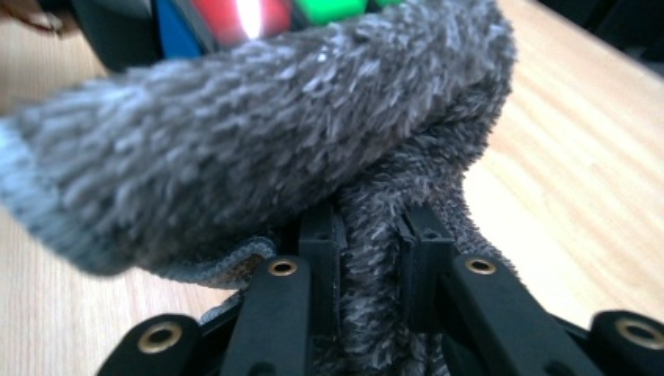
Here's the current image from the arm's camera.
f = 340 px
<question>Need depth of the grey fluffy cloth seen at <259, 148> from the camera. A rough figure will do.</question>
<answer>The camera is 74 millimetres from the grey fluffy cloth seen at <259, 148>.</answer>
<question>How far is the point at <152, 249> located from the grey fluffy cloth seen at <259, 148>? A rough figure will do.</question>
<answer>~29 millimetres</answer>
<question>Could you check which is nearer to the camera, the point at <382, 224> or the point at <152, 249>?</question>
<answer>That would be the point at <152, 249>.</answer>
